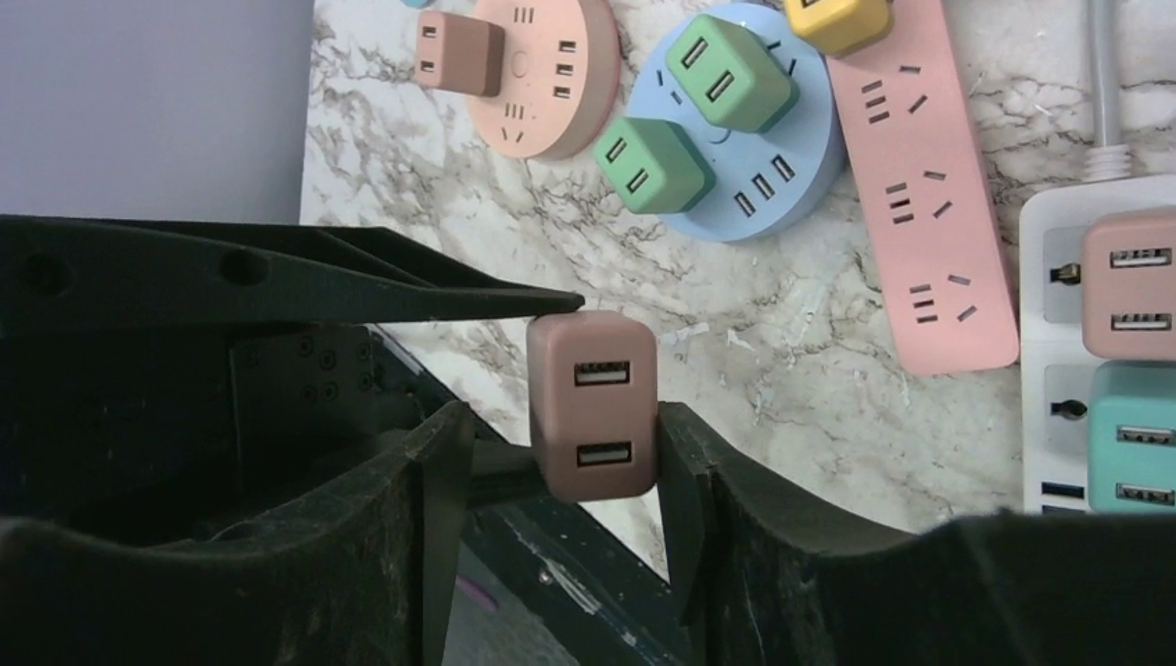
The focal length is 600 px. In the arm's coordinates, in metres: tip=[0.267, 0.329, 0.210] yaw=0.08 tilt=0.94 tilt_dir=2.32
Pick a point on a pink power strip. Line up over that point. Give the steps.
Pink power strip: pixel (917, 160)
Spot straight below the gripper: (834, 315)
Offset right in the image ≈ 0.039 m
Offset up in the image ≈ 0.068 m
Image right, in the arm's axes = (cos(yaw), sin(yaw)) = (cos(0.08), sin(0.08)) = (0.997, 0.080)
Image up, in the arm's axes = (-sin(yaw), cos(yaw)) = (-0.080, 0.997)
Move = offset right × image right + offset up × image up = 0.039 × (0.997, 0.080) + 0.068 × (-0.080, 0.997) = (0.033, 0.071) m
Goal = tip + move = (0.267, 0.329) + (0.033, 0.071) = (0.300, 0.400) m
Length of the move = √(0.033² + 0.071²) = 0.078 m
Lined up already (within 0.02 m)? 0.078 ≥ 0.02, so no
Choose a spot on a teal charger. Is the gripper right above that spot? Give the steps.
Teal charger: pixel (1133, 403)
Spot straight below the gripper: (834, 315)
Offset right in the image ≈ 0.110 m
Offset up in the image ≈ -0.006 m
Image right, in the arm's axes = (cos(yaw), sin(yaw)) = (cos(0.08), sin(0.08)) = (0.997, 0.080)
Image up, in the arm's axes = (-sin(yaw), cos(yaw)) = (-0.080, 0.997)
Move = offset right × image right + offset up × image up = 0.110 × (0.997, 0.080) + (-0.006) × (-0.080, 0.997) = (0.110, 0.003) m
Goal = tip + move = (0.267, 0.329) + (0.110, 0.003) = (0.377, 0.332) m
Length of the move = √(0.110² + 0.003²) = 0.110 m
Lined up (within 0.02 m)? 0.110 ≥ 0.02, so no
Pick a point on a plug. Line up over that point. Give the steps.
Plug: pixel (590, 347)
Spot straight below the gripper: (834, 315)
Offset right in the image ≈ 0.015 m, after correcting for the viewing angle (in raw pixels, the point is left of the landing spot)
Offset up in the image ≈ 0.019 m, after correcting for the viewing angle (in raw pixels, the point is below the landing spot)
Image right, in the arm's axes = (cos(yaw), sin(yaw)) = (cos(0.08), sin(0.08)) = (0.997, 0.080)
Image up, in the arm's axes = (-sin(yaw), cos(yaw)) = (-0.080, 0.997)
Move = offset right × image right + offset up × image up = 0.015 × (0.997, 0.080) + 0.019 × (-0.080, 0.997) = (0.013, 0.020) m
Goal = tip + move = (0.267, 0.329) + (0.013, 0.020) = (0.280, 0.349) m
Length of the move = √(0.013² + 0.020²) = 0.024 m
Lined up already (within 0.02 m)? 0.024 ≥ 0.02, so no
